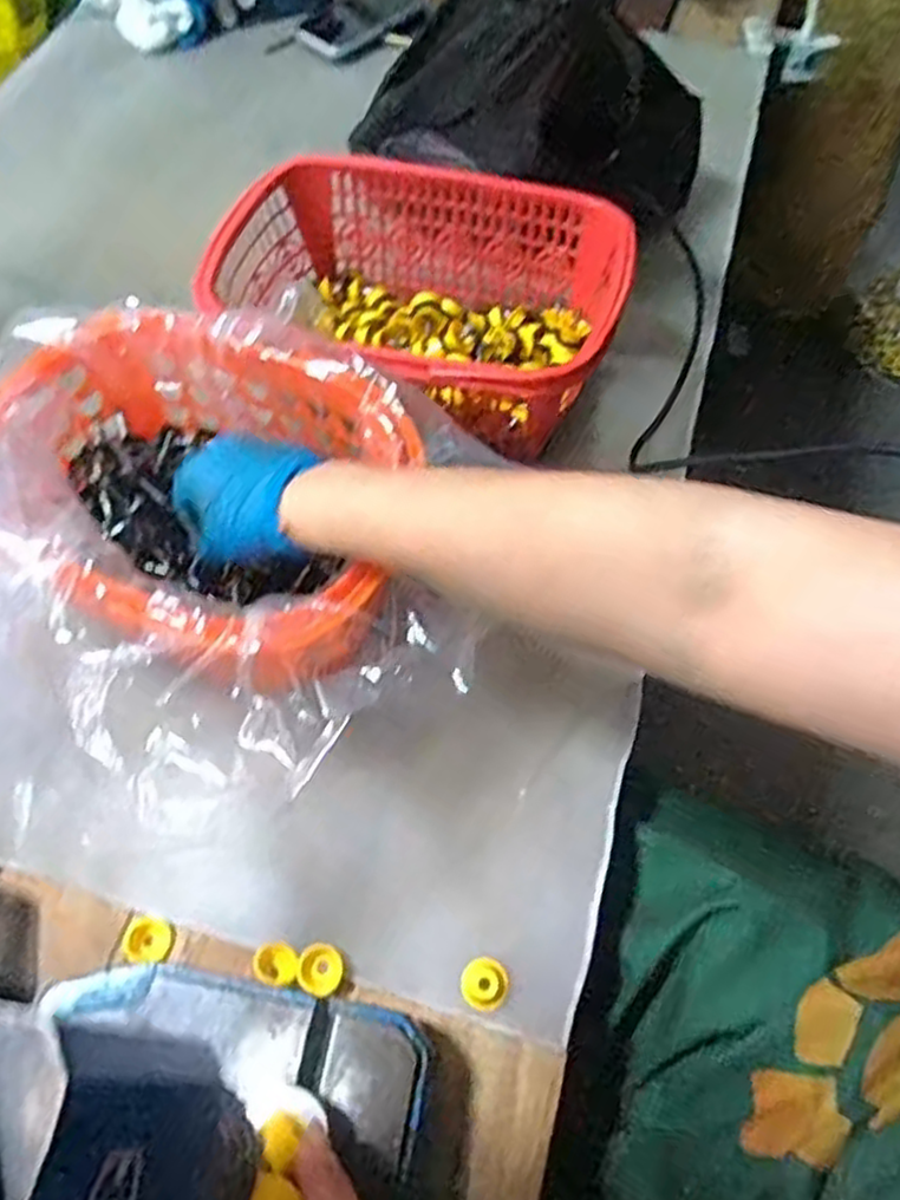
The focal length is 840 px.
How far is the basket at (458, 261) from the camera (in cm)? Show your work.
Endpoints: (252, 183), (606, 350)
Physical size ≈ 28.4 cm
Size in pixels = √((606 - 252)² + (350 - 183)²) = 391 px
Distance = focal length · physical size / size in pixels = 840 · 28.4 / 391 = 61.0 cm
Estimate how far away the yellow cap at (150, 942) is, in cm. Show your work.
Endpoints: (121, 940), (175, 940)
Physical size ≈ 3.1 cm
Size in pixels = 175 - 121 = 54 px
Distance = focal length · physical size / size in pixels = 840 · 3.1 / 54 = 48.2 cm
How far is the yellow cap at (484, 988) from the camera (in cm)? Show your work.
Endpoints: (483, 956), (483, 1013)
Physical size ≈ 3.0 cm
Size in pixels = 1013 - 956 = 57 px
Distance = focal length · physical size / size in pixels = 840 · 3.0 / 57 = 44.2 cm
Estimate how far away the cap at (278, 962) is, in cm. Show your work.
Endpoints: (251, 965), (298, 965)
Physical size ≈ 2.6 cm
Size in pixels = 298 - 251 = 47 px
Distance = focal length · physical size / size in pixels = 840 · 2.6 / 47 = 46.5 cm
